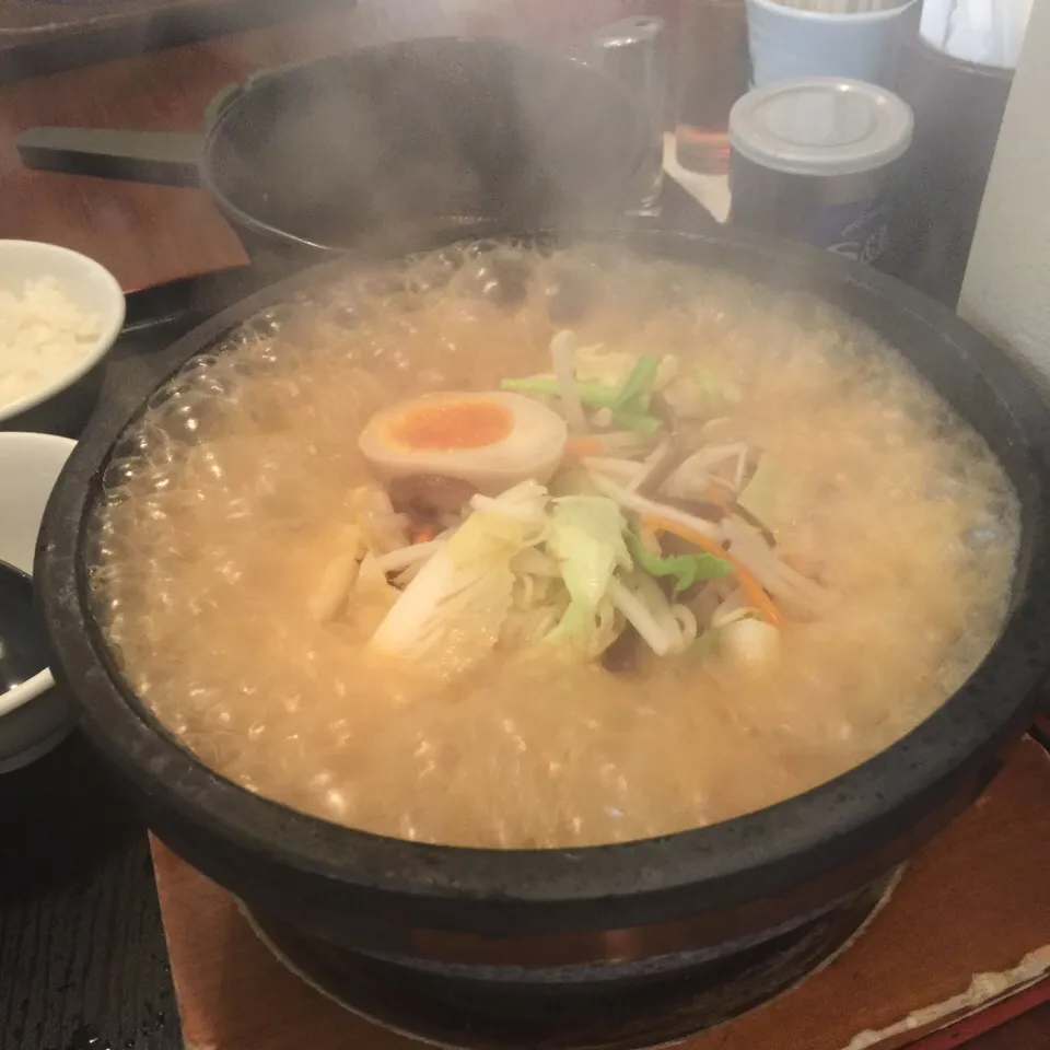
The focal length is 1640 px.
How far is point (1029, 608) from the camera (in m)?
0.365
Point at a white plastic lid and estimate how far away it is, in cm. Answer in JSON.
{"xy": [821, 127], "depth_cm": 54.0}
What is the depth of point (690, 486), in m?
0.437
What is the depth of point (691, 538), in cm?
42.2
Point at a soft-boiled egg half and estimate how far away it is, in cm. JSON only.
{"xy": [467, 440], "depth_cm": 44.8}
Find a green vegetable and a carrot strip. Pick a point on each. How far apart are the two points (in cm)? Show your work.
Green vegetable: pixel (606, 395), depth ≈ 46.3 cm
Carrot strip: pixel (725, 555), depth ≈ 41.7 cm
Difference in the image plane ≈ 5.3 cm
Depth difference = 46.3 − 41.7 = 4.6 cm
Straight-line distance = √(difference in the image plane² + depth difference²) = √(5.3² + 4.6²) = 7.0 cm
